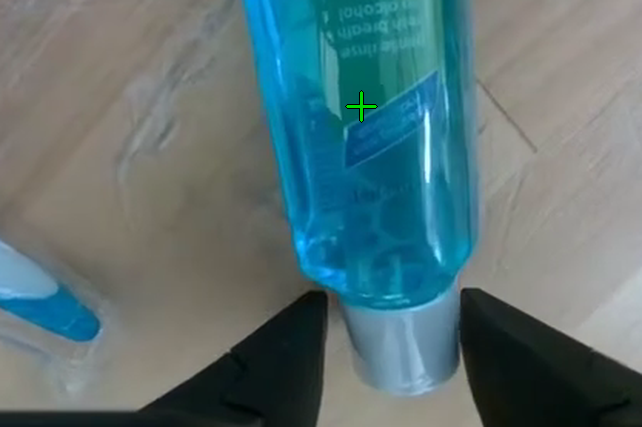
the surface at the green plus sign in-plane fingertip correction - left: 0.007 m, up: 0.046 m
